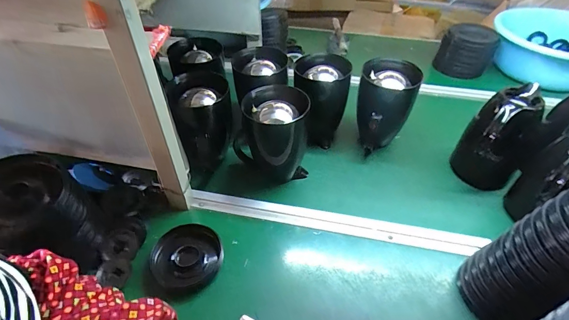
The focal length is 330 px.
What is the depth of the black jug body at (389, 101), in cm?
76.7
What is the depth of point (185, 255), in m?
0.574
